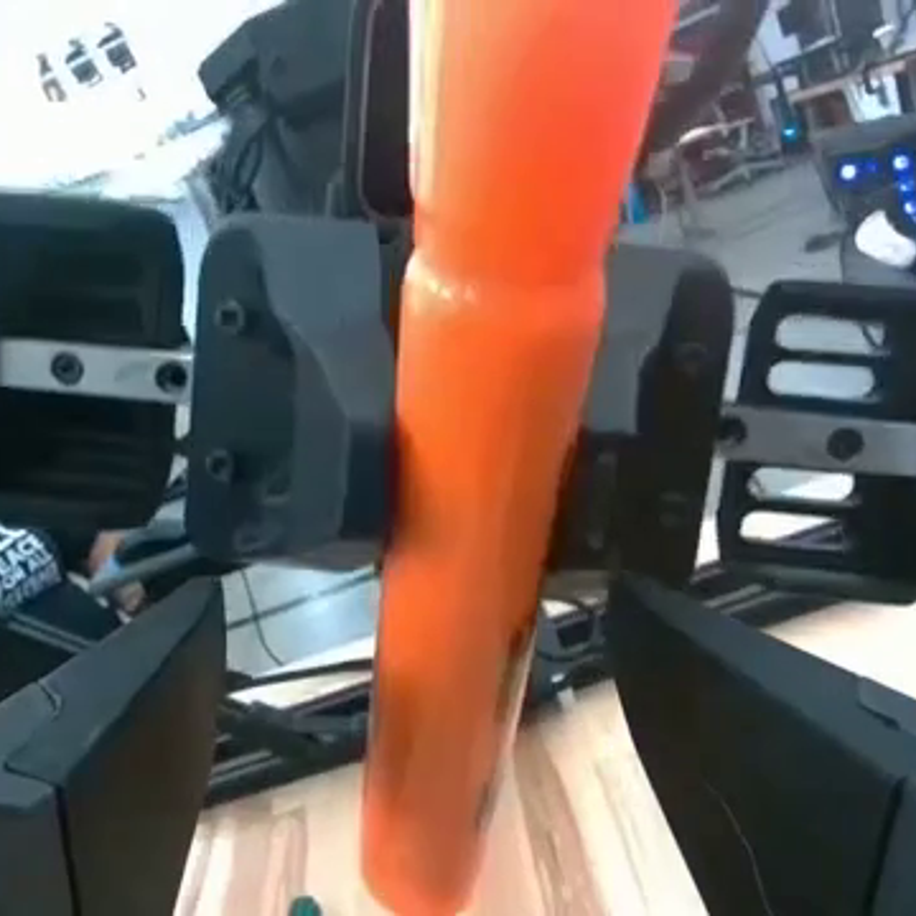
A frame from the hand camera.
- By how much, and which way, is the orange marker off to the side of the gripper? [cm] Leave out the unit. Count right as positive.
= 0.4
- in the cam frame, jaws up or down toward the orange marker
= up
